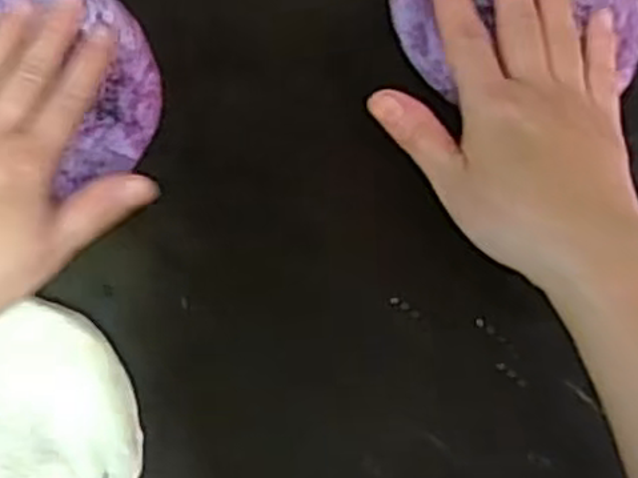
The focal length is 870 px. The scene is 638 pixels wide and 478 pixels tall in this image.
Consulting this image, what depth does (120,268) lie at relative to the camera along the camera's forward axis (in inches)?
16.07

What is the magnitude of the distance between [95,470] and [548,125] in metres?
0.25

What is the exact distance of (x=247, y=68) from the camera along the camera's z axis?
1.464ft

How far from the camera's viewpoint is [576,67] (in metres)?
0.46

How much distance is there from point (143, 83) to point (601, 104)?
0.711 feet

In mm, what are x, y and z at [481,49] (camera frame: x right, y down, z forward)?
(72, -91, 442)

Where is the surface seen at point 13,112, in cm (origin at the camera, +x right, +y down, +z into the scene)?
(-13.7, -5.7, 37.0)

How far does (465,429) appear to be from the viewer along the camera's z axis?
439mm

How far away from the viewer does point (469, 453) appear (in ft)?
1.43

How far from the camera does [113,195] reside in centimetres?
37.2

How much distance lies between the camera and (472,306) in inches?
17.69

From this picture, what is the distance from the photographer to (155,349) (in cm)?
40.7

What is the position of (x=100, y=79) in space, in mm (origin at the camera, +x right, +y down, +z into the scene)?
(-105, -77, 401)

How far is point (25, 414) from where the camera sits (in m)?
0.36
